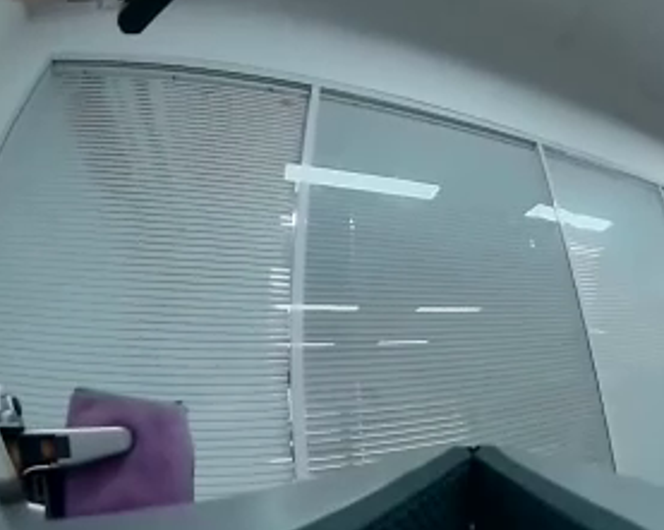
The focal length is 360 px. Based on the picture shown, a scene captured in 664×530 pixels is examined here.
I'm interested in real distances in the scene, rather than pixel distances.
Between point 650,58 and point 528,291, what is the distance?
2.74 m

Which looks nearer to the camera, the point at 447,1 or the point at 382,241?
the point at 382,241

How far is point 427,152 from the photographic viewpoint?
1445mm

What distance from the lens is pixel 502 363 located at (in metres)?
1.11

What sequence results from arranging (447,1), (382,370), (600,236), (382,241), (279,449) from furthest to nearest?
(447,1) → (600,236) → (382,241) → (382,370) → (279,449)

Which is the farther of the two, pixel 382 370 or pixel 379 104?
pixel 379 104

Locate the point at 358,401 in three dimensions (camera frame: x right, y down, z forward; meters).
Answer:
(0.060, 0.388, 1.023)

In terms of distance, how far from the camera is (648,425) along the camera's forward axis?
104.1cm

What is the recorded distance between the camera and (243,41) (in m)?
1.54

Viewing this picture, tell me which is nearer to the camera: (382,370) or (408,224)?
(382,370)

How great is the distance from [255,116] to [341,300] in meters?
0.77

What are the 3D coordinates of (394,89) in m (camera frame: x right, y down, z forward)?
(0.239, -0.791, 1.561)

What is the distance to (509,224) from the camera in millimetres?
1359

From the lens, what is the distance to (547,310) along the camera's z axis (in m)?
1.21

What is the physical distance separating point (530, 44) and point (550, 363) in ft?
7.37

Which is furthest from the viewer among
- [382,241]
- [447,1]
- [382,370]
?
[447,1]

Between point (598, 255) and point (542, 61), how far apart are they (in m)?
1.54

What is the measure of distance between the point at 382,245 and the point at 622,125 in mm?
2159

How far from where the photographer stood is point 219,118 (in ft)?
4.45

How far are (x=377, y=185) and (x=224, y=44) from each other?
94.0 centimetres

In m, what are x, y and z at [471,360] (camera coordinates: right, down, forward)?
(0.437, 0.319, 1.104)

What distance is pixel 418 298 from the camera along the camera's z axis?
1.17m

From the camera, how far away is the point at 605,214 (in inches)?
58.53
